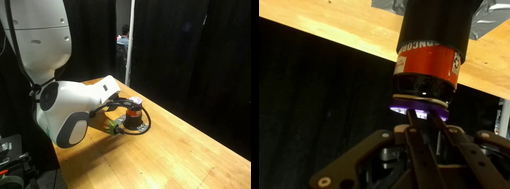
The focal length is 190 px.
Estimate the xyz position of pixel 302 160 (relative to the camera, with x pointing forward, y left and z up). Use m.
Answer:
(0.555, 0.236, -0.190)

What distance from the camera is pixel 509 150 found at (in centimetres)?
10.4

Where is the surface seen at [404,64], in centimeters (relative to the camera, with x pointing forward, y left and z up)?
(16.8, -1.8, 2.6)

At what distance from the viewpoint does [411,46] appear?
6.63 inches

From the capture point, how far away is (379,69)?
638 millimetres

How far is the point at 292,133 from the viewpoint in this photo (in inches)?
21.65

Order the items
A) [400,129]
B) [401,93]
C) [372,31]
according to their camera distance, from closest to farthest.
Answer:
[400,129] → [401,93] → [372,31]

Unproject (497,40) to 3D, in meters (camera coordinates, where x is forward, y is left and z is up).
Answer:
(0.290, -0.172, 0.081)

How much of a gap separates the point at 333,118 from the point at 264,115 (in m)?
0.183

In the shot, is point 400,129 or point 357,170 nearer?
point 357,170

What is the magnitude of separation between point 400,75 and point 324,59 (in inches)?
18.33

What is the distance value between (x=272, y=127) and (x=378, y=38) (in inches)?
15.60

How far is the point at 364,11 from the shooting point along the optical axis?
0.289 metres

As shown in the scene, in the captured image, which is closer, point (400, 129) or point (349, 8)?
point (400, 129)

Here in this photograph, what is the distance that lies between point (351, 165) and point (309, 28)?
36.3cm

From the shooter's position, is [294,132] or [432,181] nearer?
[432,181]

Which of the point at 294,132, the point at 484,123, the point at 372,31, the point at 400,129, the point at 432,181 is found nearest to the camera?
the point at 432,181

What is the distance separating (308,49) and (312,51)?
1.3cm

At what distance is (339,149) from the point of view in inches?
22.81

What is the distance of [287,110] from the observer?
0.550 meters

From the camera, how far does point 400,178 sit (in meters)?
0.088

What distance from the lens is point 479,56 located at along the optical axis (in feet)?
1.157

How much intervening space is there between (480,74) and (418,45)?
0.322 metres
